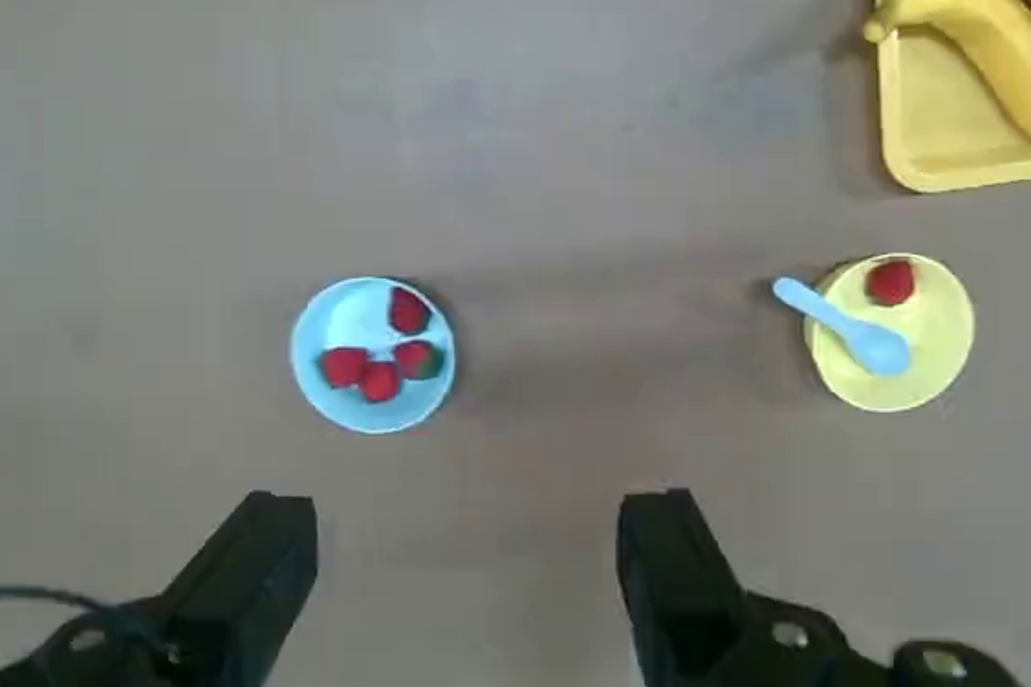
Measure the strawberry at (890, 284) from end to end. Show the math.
Actual size ≈ 3.6 cm
Edges: (890, 259), (890, 306)
Size in pixels = 306 − 259 = 47 px
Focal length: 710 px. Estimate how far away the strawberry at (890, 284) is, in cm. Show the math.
Depth = focal length × actual size / size in pixels = 710 × 3.6 / 47 = 54.4 cm
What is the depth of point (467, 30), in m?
0.526
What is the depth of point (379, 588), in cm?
60.9
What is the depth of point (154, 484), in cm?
59.3
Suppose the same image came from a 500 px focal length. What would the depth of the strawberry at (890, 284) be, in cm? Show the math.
Depth = focal length × actual size / size in pixels = 500 × 3.6 / 47 = 38.3 cm
